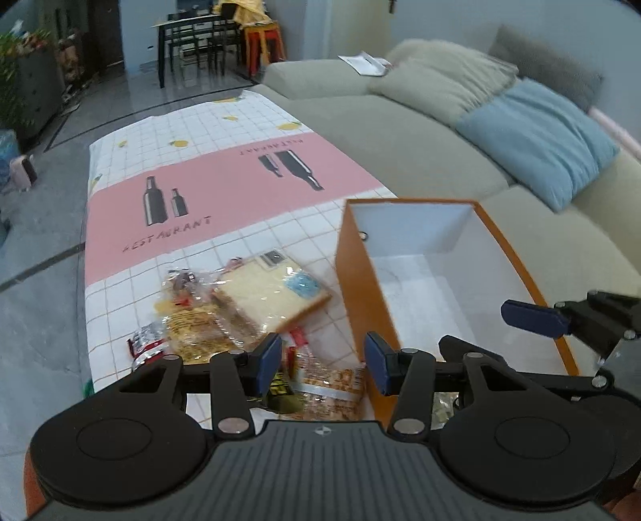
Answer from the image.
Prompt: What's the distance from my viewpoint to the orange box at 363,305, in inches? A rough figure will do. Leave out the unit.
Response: 13

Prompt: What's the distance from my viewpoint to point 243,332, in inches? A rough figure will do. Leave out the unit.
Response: 12

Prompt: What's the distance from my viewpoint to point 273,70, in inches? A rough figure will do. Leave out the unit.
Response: 40

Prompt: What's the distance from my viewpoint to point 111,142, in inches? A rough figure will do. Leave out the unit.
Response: 27

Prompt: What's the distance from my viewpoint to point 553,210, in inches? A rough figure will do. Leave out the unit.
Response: 23

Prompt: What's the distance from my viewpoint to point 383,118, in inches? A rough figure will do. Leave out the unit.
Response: 33

